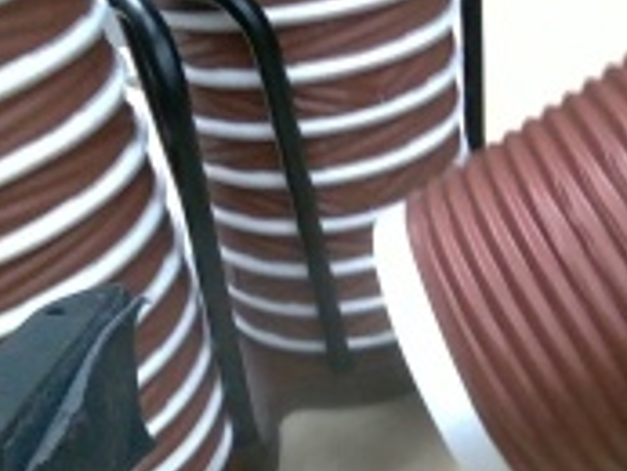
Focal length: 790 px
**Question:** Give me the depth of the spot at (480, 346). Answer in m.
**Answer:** about 0.124 metres

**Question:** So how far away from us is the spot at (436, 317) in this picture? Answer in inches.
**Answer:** about 5.0 inches

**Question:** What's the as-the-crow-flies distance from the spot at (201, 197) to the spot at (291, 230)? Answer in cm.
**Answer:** about 4.3 centimetres

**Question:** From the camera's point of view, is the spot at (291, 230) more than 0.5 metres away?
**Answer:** no

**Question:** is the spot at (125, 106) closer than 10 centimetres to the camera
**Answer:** no

